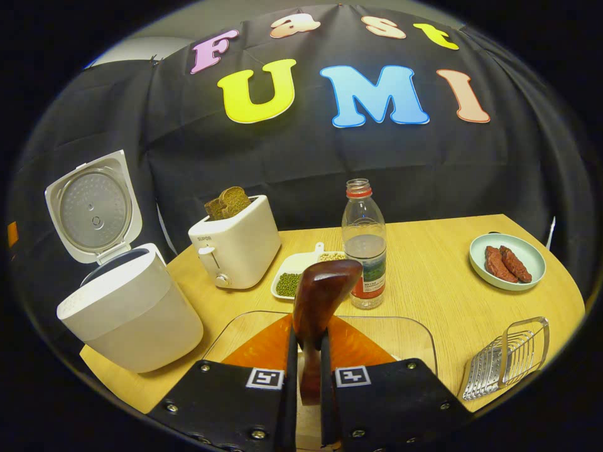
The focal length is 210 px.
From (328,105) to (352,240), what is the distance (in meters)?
0.618

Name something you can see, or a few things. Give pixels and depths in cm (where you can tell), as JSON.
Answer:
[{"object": "clear tray", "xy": [406, 333]}, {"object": "wooden spoon", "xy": [321, 294], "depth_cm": 8.9}]

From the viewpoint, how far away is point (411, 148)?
0.591 metres

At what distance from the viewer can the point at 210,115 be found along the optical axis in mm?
664

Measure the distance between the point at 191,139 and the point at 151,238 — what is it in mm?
578

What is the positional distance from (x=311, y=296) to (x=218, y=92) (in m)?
0.932

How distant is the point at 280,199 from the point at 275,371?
2.419 ft

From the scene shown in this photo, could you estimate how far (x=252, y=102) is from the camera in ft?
2.071

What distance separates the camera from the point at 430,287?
0.297 meters

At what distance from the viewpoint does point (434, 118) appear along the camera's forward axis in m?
0.515

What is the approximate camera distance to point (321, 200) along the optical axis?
746 millimetres

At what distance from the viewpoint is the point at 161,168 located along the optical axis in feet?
2.568

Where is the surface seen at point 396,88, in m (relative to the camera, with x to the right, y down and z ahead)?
(0.344, -0.580, 0.508)

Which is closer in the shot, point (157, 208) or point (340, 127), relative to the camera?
point (340, 127)

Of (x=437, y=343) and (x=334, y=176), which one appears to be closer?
(x=437, y=343)

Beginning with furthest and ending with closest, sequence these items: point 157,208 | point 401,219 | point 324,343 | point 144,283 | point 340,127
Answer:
point 157,208 > point 401,219 > point 340,127 > point 144,283 > point 324,343

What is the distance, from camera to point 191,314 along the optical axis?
9.41 inches

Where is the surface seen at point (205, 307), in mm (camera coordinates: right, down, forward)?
(-208, 197, 364)
